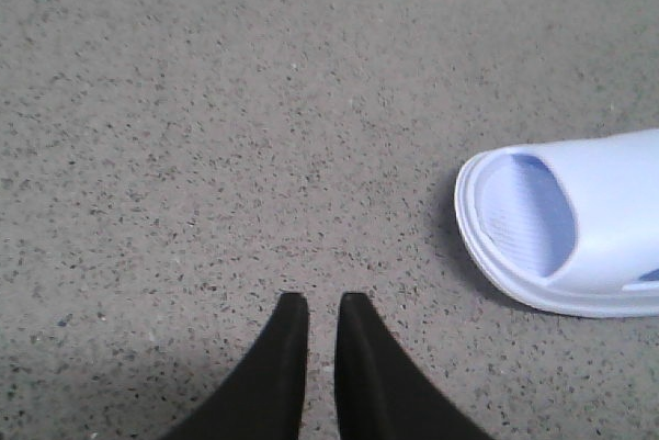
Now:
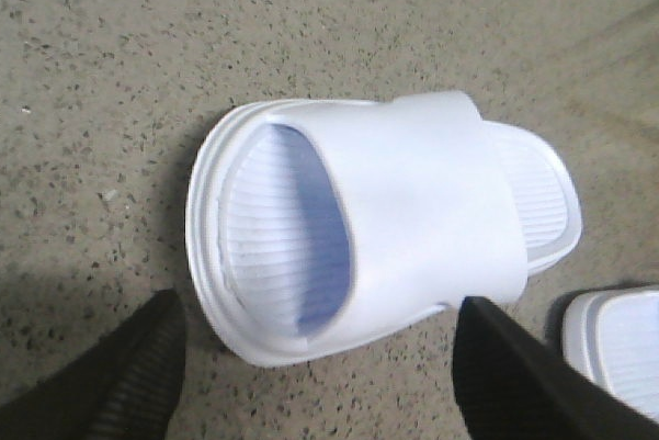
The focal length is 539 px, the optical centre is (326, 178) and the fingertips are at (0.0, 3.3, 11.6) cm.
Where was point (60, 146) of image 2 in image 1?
[381, 173]
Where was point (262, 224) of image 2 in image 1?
[508, 213]
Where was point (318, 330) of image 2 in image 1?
[554, 273]
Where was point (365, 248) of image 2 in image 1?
[586, 219]
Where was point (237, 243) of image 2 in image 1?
[489, 216]
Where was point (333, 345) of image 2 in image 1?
[568, 285]
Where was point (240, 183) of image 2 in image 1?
[490, 187]
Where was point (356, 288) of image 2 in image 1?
[580, 242]
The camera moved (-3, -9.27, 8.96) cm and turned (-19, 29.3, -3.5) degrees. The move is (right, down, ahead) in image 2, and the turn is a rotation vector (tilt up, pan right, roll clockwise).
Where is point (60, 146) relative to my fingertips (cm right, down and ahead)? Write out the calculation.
Same point in image 1: (381, 173)
Lens distortion: small
With the camera's turn undone = (381, 173) rotated by (19, -29.3, 3.5) degrees = (90, -32)
Disparity in y = -32 − 146 = -178 px
Pixels from centre = -32 − 178 = -210 px
Depth = (focal length × move down − pixels from centre × move ahead) / disparity = (539 × (-9.27) − (-210) × 8.96) / (-178) = (-4996.53 − (-1881.6)) / (-178) = -3114.93 / (-178) = 17.5 cm
Right of the camera = (x − centre x) × depth / focal length = (60 − 326) × 17.5 / 539 = -8.6 cm
Down from the camera = (y − centre y) × depth / focal length = (146 − 178) × 17.5 / 539 = -1.0 cm
From the fingertips = (right, down, depth) − fingertips = (-8.6, -1.0, 17.5) − (0.0, 3.3, 11.6) = (-8.6, -4.3, 5.9) cm
Between the fingers? no
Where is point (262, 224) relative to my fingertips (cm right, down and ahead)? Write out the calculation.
Same point in image 1: (508, 213)
Lens distortion: small
With the camera's turn undone = (508, 213) rotated by (19, -29.3, 3.5) degrees = (227, 31)
Disparity in y = 31 − 224 = -193 px
Pixels from centre = 31 − 178 = -147 px
Depth = (focal length × move down − pixels from centre × move ahead) / disparity = (539 × (-9.27) − (-147) × 8.96) / (-193) = (-4996.53 − (-1317.12)) / (-193) = -3679.41 / (-193) = 19.1 cm
Right of the camera = (x − centre x) × depth / focal length = (262 − 326) × 19.1 / 539 = -2.3 cm
Down from the camera = (y − centre y) × depth / focal length = (224 − 178) × 19.1 / 539 = 1.6 cm
From the fingertips = (right, down, depth) − fingertips = (-2.3, 1.6, 19.1) − (0.0, 3.3, 11.6) = (-2.3, -1.7, 7.5) cm
Between the fingers? no
